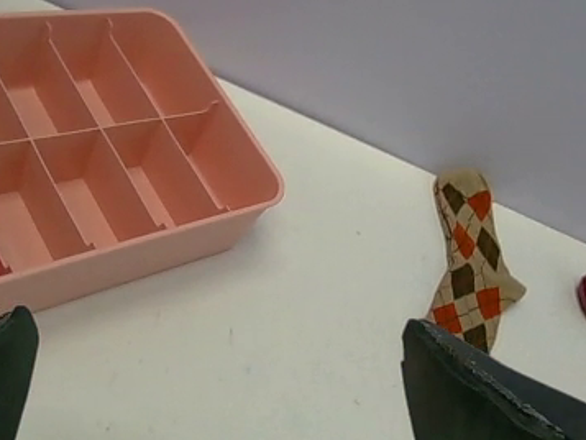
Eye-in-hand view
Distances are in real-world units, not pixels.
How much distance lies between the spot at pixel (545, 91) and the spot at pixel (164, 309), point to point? Approximately 46.9cm.
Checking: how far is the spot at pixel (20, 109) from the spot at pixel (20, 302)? Approximately 21.4cm.
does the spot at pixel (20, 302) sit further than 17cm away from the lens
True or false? True.
